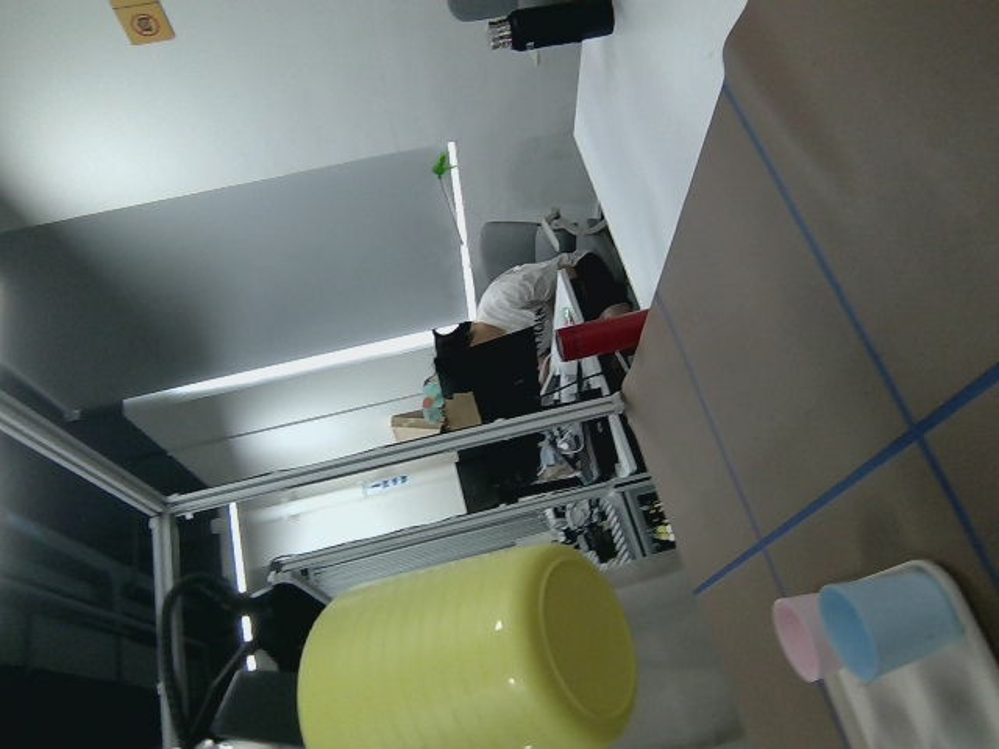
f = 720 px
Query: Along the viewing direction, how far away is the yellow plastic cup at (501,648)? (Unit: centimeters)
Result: Depth: 21.9cm.
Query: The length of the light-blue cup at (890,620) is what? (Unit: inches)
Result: It's about 3.8in long.
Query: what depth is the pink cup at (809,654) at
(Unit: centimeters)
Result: 64.5cm, roughly.
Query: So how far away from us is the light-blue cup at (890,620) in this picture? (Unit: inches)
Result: 21.8in.
